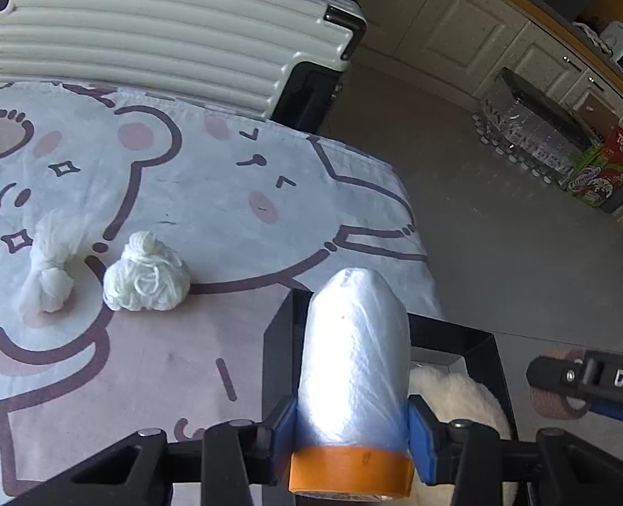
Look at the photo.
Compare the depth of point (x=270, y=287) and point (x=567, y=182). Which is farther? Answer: Looks like point (x=567, y=182).
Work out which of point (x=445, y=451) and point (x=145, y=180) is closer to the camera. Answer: I'd say point (x=445, y=451).
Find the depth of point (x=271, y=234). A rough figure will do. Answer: I'd say 419 millimeters.
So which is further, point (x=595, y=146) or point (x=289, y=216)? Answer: Point (x=595, y=146), I'd say.
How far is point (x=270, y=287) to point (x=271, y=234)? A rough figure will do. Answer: They're about 66 millimeters apart.
